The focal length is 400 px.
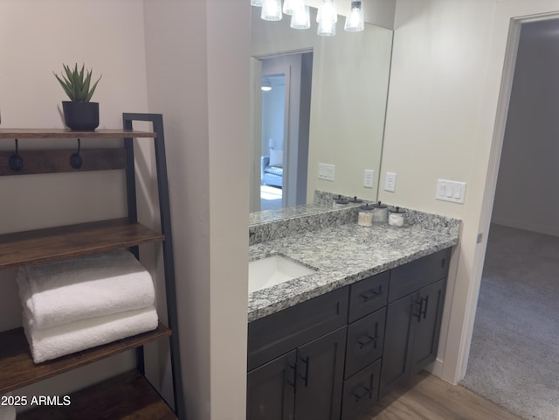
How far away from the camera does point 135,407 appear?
49.4 inches

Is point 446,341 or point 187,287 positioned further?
point 446,341

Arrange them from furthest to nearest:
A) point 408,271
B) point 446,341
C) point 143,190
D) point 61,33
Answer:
1. point 446,341
2. point 408,271
3. point 143,190
4. point 61,33

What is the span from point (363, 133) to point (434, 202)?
0.60 metres

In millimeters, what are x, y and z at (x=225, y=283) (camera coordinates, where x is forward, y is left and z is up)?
(1134, 154, -209)

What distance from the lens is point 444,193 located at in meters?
2.25

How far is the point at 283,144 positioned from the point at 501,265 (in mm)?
3367

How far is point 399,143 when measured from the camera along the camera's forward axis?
242cm

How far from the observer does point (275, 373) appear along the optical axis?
144 centimetres

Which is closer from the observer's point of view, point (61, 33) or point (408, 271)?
point (61, 33)

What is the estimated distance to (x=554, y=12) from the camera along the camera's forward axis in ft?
5.80

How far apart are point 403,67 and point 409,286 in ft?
4.16

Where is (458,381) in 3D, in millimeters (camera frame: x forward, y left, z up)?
(2375, -1072, -1025)

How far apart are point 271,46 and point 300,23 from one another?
0.21 m

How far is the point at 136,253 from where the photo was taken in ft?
4.34

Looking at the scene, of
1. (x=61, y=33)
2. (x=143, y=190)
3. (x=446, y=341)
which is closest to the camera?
(x=61, y=33)

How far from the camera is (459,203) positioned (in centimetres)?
219

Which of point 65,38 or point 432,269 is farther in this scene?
point 432,269

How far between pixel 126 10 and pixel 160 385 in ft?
4.27

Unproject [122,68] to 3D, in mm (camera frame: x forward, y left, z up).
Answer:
(1214, 481, 433)

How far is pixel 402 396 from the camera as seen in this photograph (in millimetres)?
2248

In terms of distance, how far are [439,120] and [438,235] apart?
2.12ft

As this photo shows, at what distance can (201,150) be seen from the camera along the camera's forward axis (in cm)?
104
